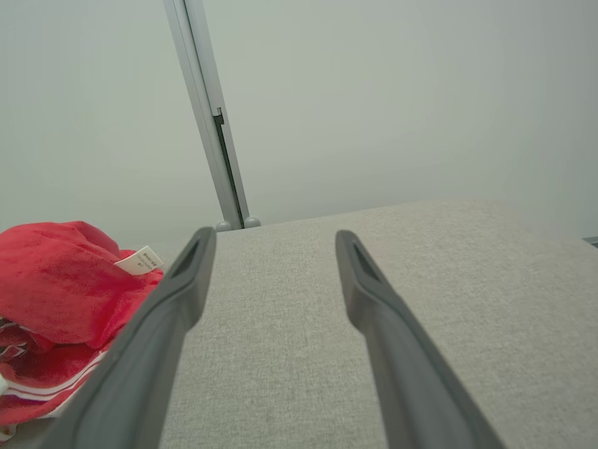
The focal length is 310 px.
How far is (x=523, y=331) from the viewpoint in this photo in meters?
0.23

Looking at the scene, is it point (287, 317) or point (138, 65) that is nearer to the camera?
point (287, 317)

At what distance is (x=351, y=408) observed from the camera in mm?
190

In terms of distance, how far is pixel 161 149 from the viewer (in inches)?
25.07

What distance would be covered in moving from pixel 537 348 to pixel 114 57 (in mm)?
740

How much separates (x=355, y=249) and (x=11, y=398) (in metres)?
0.26

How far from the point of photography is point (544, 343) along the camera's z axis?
0.704 feet

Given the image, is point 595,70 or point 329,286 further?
point 595,70

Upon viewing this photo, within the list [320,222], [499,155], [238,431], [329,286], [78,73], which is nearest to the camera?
[238,431]

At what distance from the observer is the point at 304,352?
8.94 inches

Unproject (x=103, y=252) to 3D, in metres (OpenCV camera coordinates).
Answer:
(-0.159, 0.023, 0.236)

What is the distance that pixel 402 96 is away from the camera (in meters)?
0.62

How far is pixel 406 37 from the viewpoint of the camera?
56.8 centimetres

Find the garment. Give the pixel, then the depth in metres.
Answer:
(38,268), 0.198 metres

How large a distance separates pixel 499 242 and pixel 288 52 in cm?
47.9

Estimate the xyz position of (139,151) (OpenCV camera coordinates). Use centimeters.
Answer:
(-34.8, -15.9, 63.6)

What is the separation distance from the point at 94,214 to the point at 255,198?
394 millimetres

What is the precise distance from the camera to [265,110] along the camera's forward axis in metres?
0.61
